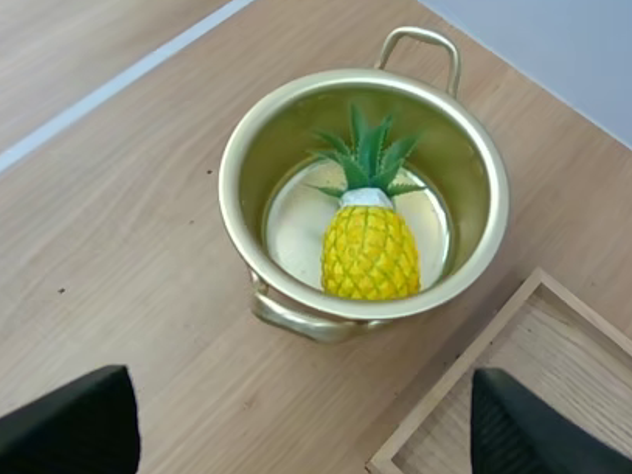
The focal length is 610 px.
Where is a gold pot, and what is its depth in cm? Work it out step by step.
Position in the image: (277, 218)
Edges: (234, 241), (490, 138)
Apparent span = sqrt((490 - 234)**2 + (241 - 138)**2) = 276 px
Physical span ~ 16.5 cm
Distance = focal length * physical span / apparent span = 610 * 16.5 / 276 = 36.5 cm
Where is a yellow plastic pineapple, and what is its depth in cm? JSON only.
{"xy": [370, 247], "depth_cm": 34.4}
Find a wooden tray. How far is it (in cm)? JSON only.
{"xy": [545, 338], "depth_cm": 38.0}
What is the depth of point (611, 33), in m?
0.41
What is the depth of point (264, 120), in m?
0.36
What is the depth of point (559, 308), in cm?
38.4
